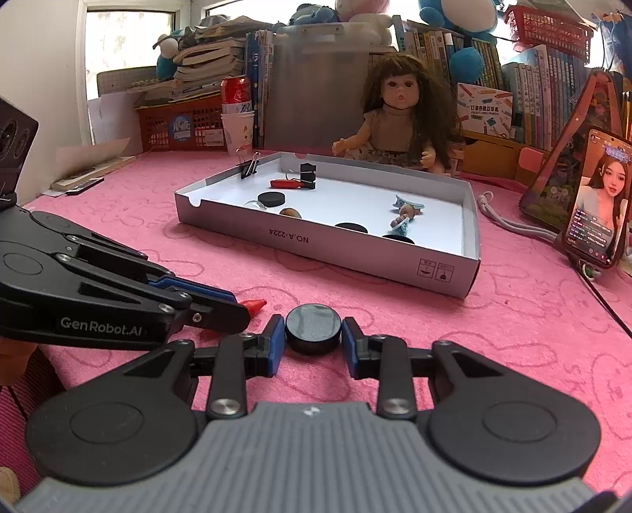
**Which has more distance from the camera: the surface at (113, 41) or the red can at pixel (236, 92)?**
the surface at (113, 41)

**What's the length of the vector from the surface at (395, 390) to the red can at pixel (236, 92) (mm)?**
approx. 639 millimetres

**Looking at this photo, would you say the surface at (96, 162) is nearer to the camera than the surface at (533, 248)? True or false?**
false

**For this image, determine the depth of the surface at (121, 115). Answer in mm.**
approx. 689 millimetres

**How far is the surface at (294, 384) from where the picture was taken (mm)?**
approx. 147 millimetres

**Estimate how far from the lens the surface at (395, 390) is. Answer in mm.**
approx. 64 millimetres

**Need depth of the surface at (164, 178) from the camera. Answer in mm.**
approx. 489 millimetres

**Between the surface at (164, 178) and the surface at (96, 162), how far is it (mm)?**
approx. 326 millimetres

